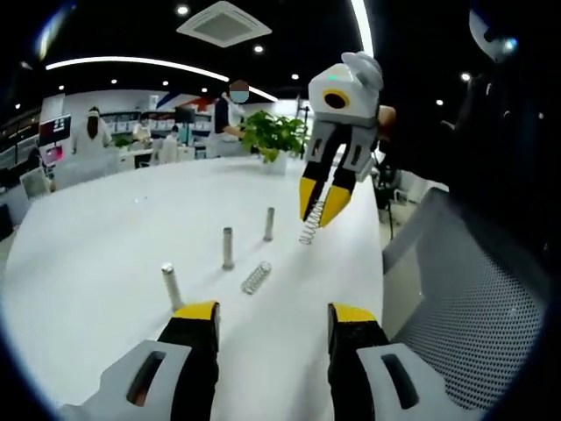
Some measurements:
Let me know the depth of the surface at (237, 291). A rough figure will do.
8 inches.
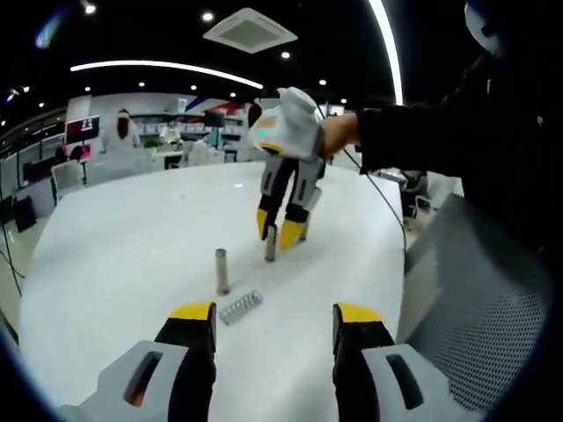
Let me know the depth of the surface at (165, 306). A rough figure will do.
6 inches.
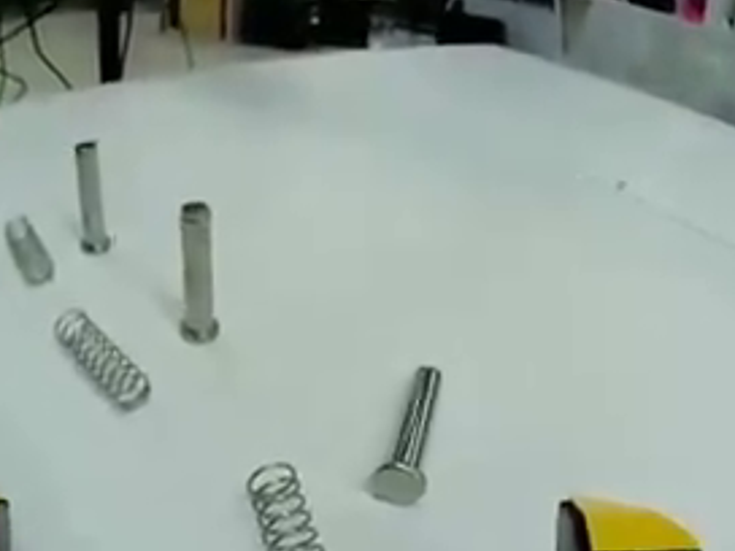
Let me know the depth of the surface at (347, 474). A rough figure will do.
7 inches.
